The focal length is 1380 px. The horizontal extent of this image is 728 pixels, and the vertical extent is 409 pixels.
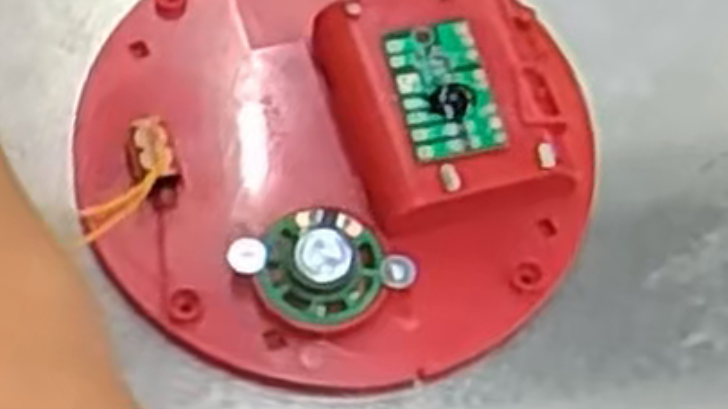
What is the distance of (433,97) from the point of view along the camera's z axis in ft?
1.052

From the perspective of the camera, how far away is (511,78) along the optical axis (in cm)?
32.8

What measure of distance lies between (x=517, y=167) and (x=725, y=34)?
8.4 cm

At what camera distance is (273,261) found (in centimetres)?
31.4

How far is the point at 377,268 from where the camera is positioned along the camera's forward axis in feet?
1.025

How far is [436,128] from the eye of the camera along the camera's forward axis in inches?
12.52

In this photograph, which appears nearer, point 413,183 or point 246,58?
point 413,183

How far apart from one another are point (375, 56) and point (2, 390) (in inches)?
6.00

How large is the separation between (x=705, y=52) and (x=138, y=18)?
14.7 centimetres

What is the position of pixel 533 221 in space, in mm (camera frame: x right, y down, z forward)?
(40, 4, 327)

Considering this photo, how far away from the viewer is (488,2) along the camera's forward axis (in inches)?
13.32

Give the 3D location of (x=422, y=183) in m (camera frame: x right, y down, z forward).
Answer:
(0.013, -0.005, 0.314)

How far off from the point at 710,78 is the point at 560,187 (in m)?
0.061

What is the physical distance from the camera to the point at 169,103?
1.114ft

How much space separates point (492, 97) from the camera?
0.322 m

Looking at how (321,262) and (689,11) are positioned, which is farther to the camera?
(689,11)

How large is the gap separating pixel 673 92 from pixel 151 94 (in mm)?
133

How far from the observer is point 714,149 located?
0.346 metres

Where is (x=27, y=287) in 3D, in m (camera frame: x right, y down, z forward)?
(-0.053, 0.013, 0.216)
